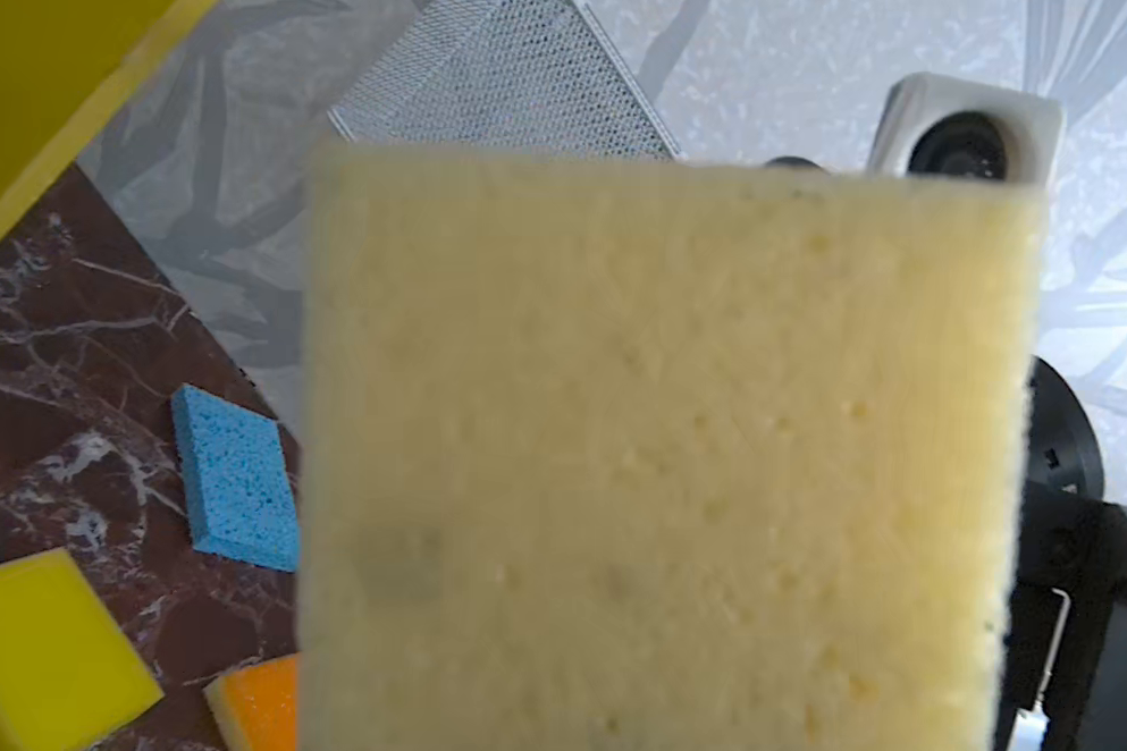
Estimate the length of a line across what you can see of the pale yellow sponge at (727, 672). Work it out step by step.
Real size ≈ 6.7 cm
Opposite edges: (302, 652), (992, 686)
Size in pixels = √((992 - 302)² + (686 - 652)²) = 691 px
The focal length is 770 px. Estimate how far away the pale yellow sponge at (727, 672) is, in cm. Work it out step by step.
Distance = focal length · real size / size in pixels = 770 · 6.7 / 691 = 7.5 cm
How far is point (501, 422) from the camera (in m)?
0.072
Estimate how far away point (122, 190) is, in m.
0.661
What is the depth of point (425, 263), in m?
0.071
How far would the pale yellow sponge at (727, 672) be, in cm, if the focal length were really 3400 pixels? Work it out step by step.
Distance = focal length · real size / size in pixels = 3400 · 6.7 / 691 = 33.0 cm
